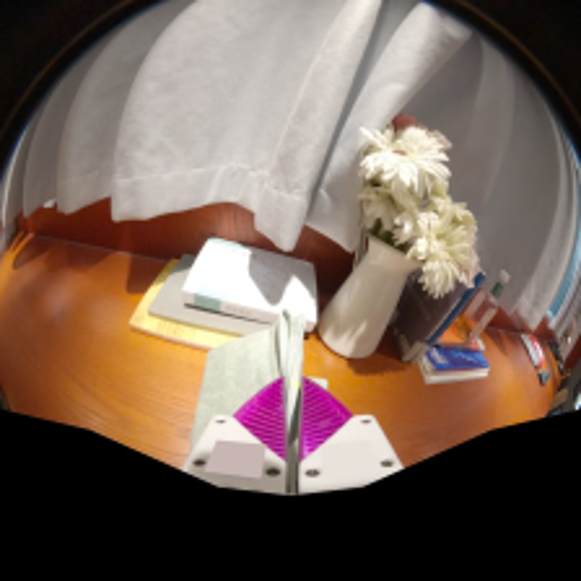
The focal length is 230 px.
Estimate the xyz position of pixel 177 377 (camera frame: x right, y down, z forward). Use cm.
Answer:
(-16.7, 12.9, 28.7)

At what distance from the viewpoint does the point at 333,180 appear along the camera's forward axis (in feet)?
0.86

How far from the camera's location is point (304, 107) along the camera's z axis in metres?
0.19

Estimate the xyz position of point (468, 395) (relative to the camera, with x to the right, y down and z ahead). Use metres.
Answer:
(0.425, 0.254, 0.365)

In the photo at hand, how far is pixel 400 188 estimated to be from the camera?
196mm

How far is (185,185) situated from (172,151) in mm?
63

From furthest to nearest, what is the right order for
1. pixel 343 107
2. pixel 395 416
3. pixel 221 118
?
1. pixel 395 416
2. pixel 221 118
3. pixel 343 107

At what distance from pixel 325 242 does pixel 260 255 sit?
0.13 m

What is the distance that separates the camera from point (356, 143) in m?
0.21

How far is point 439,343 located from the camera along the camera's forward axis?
16.80 inches

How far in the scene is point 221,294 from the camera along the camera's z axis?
0.35 metres

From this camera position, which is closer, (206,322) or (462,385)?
(206,322)

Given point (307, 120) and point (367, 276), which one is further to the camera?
point (367, 276)

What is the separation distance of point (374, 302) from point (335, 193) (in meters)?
0.18

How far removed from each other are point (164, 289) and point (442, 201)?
0.46 m

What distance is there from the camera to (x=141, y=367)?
27.6 centimetres

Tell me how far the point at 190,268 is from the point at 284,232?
0.837 ft

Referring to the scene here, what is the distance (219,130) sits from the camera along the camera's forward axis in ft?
0.89

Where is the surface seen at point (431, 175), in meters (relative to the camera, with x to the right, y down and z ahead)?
(0.153, -0.124, 0.186)

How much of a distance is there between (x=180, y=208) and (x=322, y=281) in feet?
1.08

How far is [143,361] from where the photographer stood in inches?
11.19

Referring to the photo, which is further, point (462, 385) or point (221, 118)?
point (462, 385)

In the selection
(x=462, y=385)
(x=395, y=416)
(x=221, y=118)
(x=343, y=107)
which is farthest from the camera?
(x=462, y=385)
